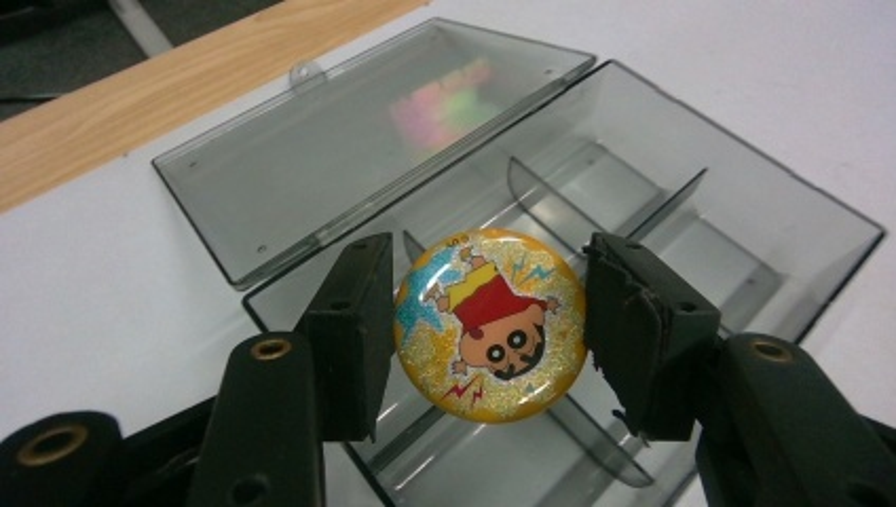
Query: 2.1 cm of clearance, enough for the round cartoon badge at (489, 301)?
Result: no
